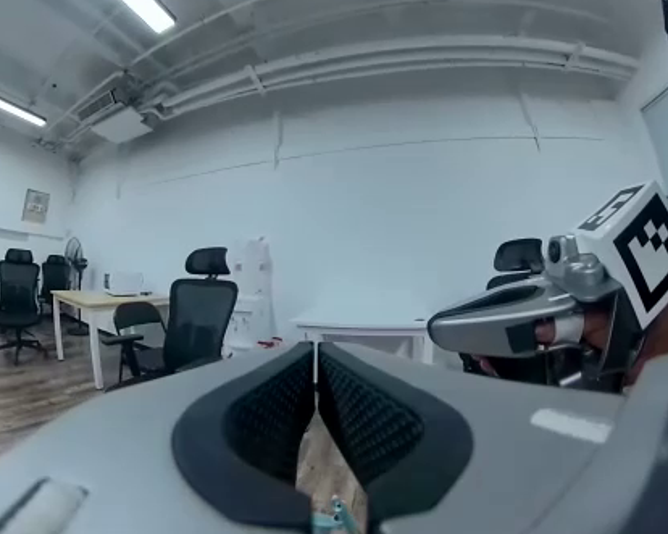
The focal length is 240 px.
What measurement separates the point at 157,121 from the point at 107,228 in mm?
1712

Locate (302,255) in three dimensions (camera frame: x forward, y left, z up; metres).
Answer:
(2.094, 0.272, 0.096)

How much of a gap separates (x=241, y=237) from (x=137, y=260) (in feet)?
5.130

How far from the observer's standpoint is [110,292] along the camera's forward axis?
1.948 meters

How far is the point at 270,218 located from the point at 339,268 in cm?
78.8

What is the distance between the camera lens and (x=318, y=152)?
2.073m

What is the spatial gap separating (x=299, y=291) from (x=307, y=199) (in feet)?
2.682

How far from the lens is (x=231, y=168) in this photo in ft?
7.325

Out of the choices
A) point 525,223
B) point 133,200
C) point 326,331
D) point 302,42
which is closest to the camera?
point 326,331

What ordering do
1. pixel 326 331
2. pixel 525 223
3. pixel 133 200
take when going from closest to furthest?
pixel 326 331 → pixel 525 223 → pixel 133 200

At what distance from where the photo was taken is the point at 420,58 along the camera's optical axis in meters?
1.463

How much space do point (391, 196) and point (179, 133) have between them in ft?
8.735

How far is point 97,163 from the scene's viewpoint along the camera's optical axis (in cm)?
273.6

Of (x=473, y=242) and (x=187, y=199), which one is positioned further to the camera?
(x=187, y=199)

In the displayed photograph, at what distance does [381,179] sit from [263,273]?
1301 millimetres

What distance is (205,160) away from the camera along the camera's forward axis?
2.299 metres

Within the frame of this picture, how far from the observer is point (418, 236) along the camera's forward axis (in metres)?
1.924

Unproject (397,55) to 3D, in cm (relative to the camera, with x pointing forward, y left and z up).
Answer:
(147.8, -55.0, 164.4)

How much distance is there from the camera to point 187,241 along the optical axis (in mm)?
2321

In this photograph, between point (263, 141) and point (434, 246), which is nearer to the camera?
point (434, 246)

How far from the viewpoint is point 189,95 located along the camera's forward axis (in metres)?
1.727

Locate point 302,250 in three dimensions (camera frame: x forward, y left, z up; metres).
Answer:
(2.094, 0.272, 0.138)
